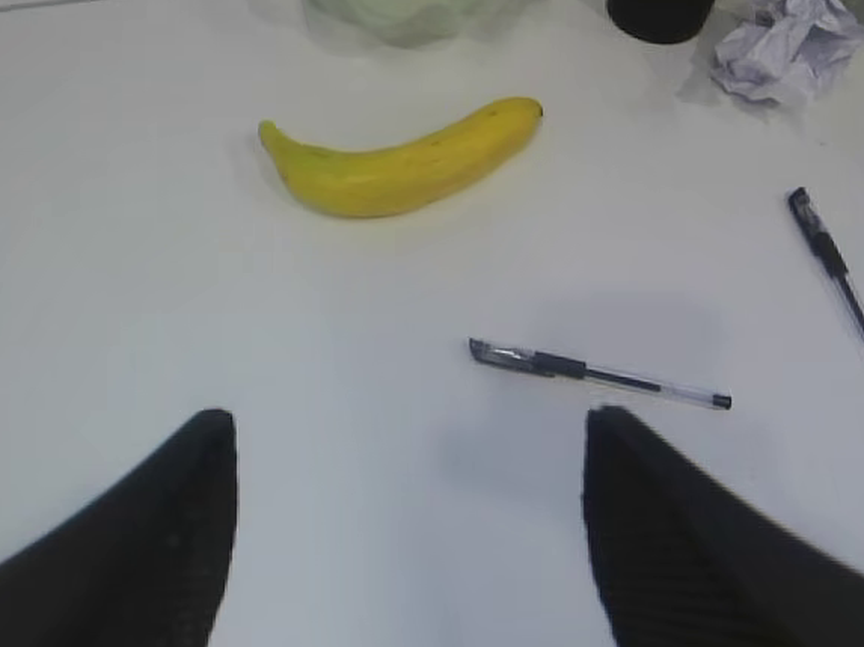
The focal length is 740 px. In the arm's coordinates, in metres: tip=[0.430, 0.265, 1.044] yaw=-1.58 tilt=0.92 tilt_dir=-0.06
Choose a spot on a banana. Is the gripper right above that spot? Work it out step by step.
Banana: at (398, 180)
Where the gripper would land: (366, 633)
Error right in the image ≈ 0.012 m
Error up in the image ≈ 0.247 m
Image right, in the arm's axes = (cos(yaw), sin(yaw)) = (cos(-1.58), sin(-1.58)) = (-0.009, -1.000)
Image up, in the arm's axes = (-sin(yaw), cos(yaw)) = (1.000, -0.009)
Move = error right · image right + error up · image up = 0.012 · (-0.009, -1.000) + 0.247 · (1.000, -0.009) = (0.247, -0.014) m
New position = tip + move = (0.430, 0.265) + (0.247, -0.014) = (0.677, 0.251) m
Length of the move = √(0.247² + (-0.014)²) = 0.247 m
Lined up (within 0.02 m)? 0.247 ≥ 0.02, so no
